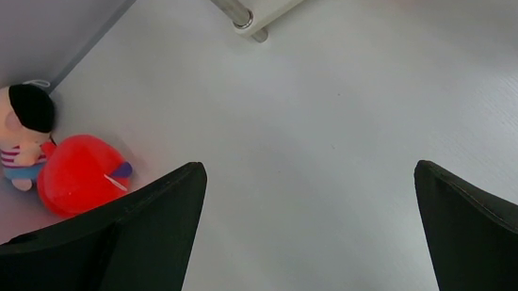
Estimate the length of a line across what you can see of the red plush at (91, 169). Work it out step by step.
True size ≈ 12.9 cm
Opposite edges: (37, 186), (125, 159)
Apparent size = sqrt((125 - 37)^2 + (186 - 159)^2) = 92 px
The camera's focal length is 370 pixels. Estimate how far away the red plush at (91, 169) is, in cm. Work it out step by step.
Depth = focal length * true size / apparent size = 370 * 12.9 / 92 = 51.9 cm
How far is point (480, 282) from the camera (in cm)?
9.1
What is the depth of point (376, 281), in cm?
47.8
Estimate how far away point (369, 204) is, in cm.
49.4
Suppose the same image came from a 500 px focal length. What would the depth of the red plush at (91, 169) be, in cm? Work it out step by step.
Depth = focal length * true size / apparent size = 500 * 12.9 / 92 = 70.1 cm
